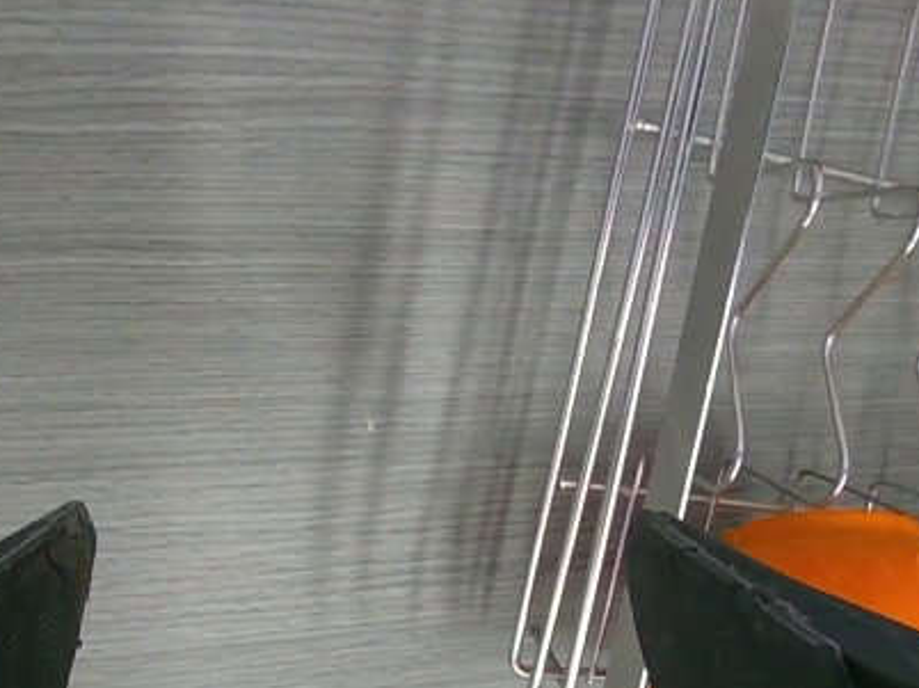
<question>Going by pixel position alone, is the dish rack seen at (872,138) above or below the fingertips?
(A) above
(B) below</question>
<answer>A</answer>
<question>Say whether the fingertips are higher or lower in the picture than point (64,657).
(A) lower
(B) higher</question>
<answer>B</answer>
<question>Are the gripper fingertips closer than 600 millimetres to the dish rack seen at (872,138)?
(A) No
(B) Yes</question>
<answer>B</answer>
